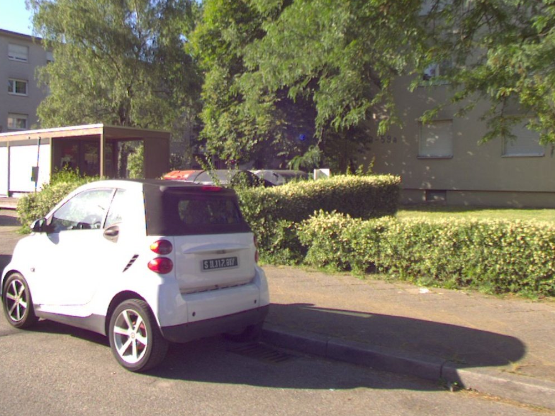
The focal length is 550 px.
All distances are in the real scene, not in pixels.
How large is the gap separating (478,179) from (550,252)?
50.2ft

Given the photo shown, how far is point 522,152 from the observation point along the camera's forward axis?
21.0m

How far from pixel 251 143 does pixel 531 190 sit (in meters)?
9.84

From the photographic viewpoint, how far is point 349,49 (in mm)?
9757

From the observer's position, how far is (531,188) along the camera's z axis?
2077 cm

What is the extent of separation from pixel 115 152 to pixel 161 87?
7906 millimetres

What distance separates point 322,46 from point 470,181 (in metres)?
14.1

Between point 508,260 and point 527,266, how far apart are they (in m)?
0.20

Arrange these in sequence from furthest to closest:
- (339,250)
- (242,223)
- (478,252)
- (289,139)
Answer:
(289,139), (339,250), (478,252), (242,223)

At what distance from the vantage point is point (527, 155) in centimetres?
2090

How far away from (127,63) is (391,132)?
14.8 metres

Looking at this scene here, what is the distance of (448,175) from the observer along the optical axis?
22235 mm

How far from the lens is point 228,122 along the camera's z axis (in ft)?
67.3

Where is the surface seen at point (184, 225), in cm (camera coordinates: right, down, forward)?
(-77, 14, 454)

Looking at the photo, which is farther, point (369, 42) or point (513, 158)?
point (513, 158)

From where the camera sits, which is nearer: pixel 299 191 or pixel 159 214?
pixel 159 214

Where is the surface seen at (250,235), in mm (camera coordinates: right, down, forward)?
(-268, 244, 5250)

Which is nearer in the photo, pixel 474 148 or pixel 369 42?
pixel 369 42

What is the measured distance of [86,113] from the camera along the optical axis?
27228 millimetres

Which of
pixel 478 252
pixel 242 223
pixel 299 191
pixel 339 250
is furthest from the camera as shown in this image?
pixel 299 191

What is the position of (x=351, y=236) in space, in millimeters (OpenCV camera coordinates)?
(1036, 392, 8324)

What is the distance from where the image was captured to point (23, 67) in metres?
40.5

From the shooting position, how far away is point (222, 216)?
4.98 meters
